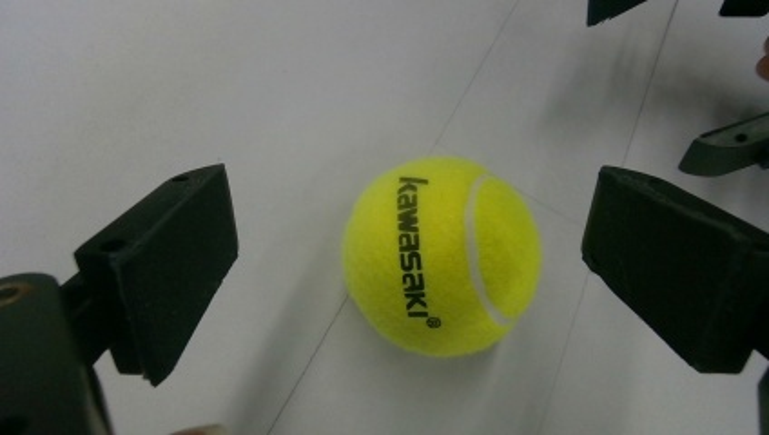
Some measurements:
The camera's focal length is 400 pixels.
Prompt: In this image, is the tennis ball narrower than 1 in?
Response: Nope

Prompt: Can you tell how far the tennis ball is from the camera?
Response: 4.1 in

